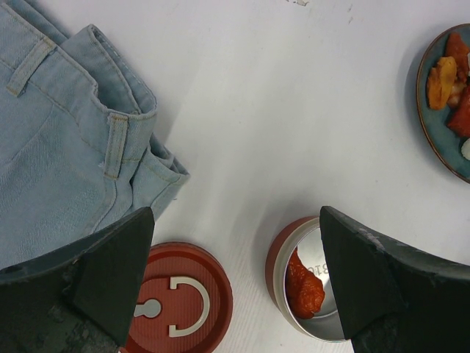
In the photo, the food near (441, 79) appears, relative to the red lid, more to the right.
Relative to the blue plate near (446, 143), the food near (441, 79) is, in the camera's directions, 0.5 inches left, 3.0 inches up and 0.4 inches back.
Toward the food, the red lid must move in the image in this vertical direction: up.
